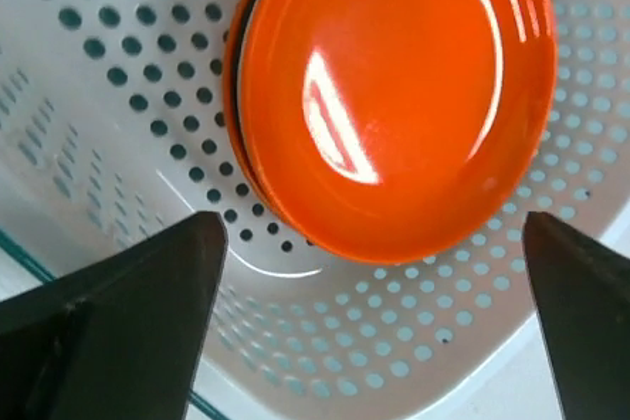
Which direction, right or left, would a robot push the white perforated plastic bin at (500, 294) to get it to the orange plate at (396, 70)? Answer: Left.
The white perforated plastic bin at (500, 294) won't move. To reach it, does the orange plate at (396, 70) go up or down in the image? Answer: Down.
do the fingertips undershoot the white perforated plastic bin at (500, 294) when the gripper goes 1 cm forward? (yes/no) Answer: Yes.
